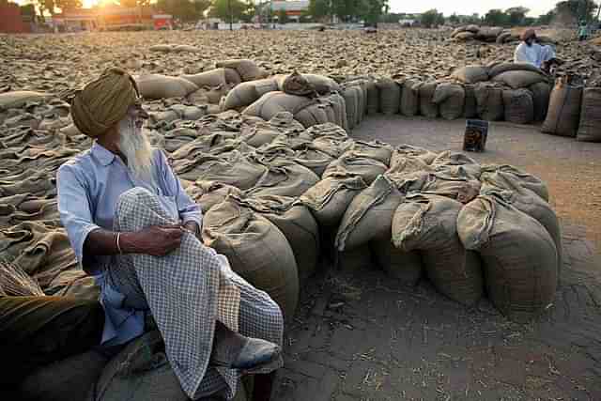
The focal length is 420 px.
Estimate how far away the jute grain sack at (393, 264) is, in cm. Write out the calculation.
Endpoints: (371, 245), (421, 271)
Physical span ≈ 34.9 cm
Apparent span = √((421 - 371)² + (271 - 245)²) = 56 px
Depth = focal length · physical span / apparent span = 420 · 34.9 / 56 = 261.8 cm
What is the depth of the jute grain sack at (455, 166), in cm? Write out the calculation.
Endpoints: (432, 160), (480, 170)
Physical span ≈ 35.8 cm
Apparent span = √((480 - 432)² + (170 - 160)²) = 49 px
Depth = focal length · physical span / apparent span = 420 · 35.8 / 49 = 306.9 cm
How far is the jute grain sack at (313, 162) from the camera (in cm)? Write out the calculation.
Endpoints: (293, 148), (325, 169)
Physical span ≈ 29.9 cm
Apparent span = √((325 - 293)² + (169 - 148)²) = 38 px
Depth = focal length · physical span / apparent span = 420 · 29.9 / 38 = 330.5 cm
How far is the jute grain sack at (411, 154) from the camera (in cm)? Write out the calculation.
Endpoints: (392, 154), (437, 154)
Physical span ≈ 36.8 cm
Apparent span = 437 - 392 = 45 px
Depth = focal length · physical span / apparent span = 420 · 36.8 / 45 = 343.5 cm
